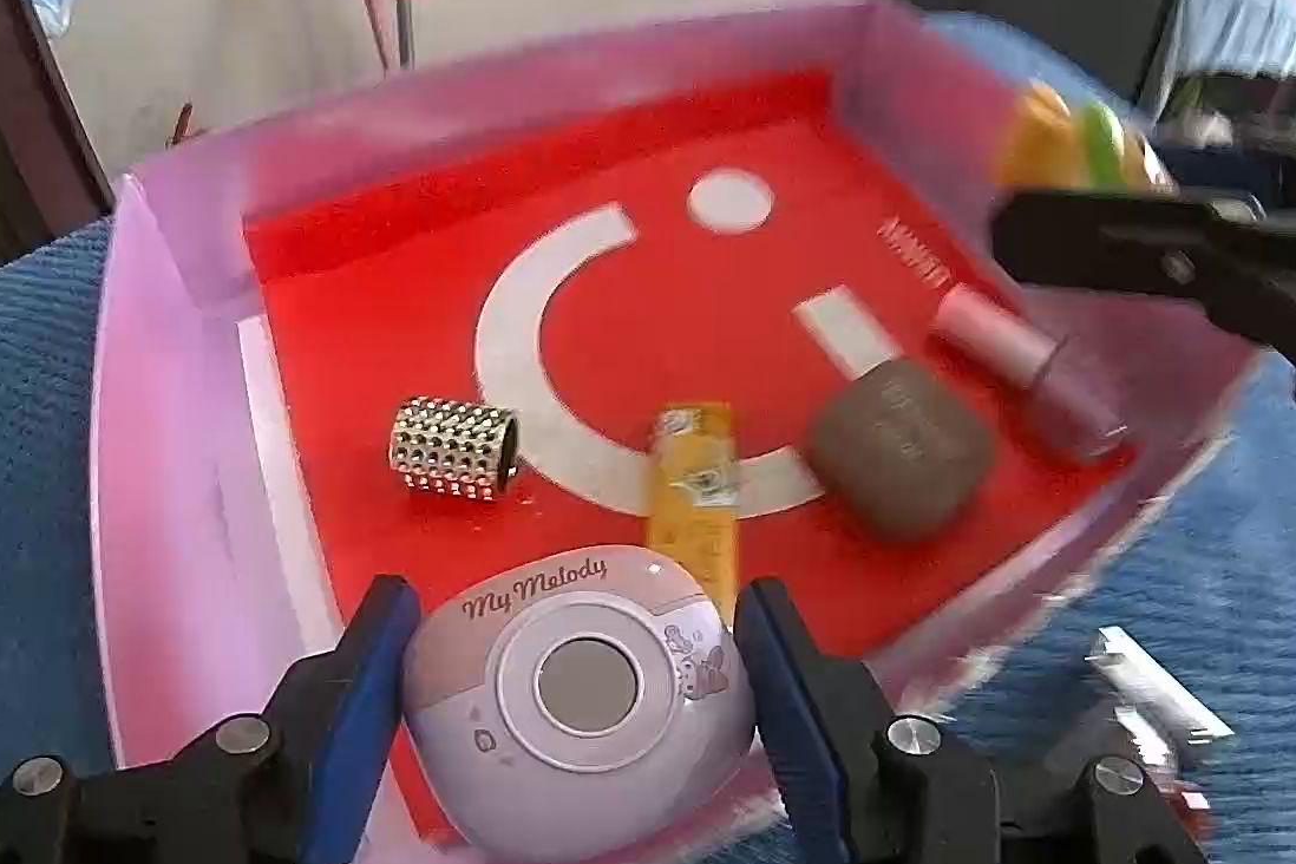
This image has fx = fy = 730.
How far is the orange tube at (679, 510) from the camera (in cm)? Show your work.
Physical size ≈ 2.3 cm
Opposite edges: (648, 511), (736, 510)
Size in pixels = √((736 − 648)² + (511 − 510)²) = 88 px
Depth = focal length × physical size ÷ size in pixels = 730 × 2.3 ÷ 88 = 19.1 cm
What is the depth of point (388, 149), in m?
0.238
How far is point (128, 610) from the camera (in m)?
0.118
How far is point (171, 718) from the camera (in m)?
0.116
